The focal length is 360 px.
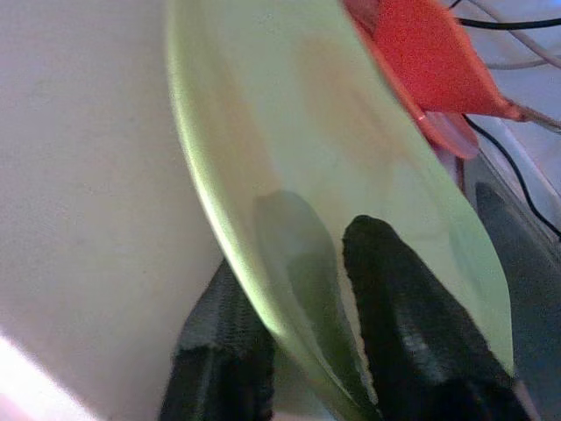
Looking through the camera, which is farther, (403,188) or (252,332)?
(403,188)

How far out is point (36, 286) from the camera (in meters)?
0.064

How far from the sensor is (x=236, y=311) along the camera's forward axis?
0.209 ft

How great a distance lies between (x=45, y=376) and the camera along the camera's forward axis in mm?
60

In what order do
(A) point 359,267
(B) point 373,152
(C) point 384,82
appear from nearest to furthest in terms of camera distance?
(A) point 359,267
(B) point 373,152
(C) point 384,82

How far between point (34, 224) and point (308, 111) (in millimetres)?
104

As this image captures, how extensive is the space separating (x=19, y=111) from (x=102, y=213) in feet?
0.099

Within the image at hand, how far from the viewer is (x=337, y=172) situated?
0.139 meters

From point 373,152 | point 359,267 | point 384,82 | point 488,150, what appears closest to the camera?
point 359,267

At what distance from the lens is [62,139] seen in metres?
0.079

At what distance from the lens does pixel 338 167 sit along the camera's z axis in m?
0.142

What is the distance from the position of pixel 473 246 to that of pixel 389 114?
97 mm

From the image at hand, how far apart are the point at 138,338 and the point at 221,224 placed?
3.1cm

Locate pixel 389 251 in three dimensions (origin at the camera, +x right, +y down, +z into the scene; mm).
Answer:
(23, 8, 77)

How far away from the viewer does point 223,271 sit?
0.230ft

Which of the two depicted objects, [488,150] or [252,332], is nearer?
[252,332]

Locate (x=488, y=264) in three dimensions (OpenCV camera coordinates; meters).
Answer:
(0.128, 0.031, 0.219)

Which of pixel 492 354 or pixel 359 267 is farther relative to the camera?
pixel 359 267

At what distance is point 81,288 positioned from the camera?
6.8 centimetres

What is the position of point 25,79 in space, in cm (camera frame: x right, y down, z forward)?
(-6.1, -3.2, 8.1)

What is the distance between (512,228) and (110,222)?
49.4 centimetres

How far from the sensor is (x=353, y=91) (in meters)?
0.194

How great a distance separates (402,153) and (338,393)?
0.557 feet
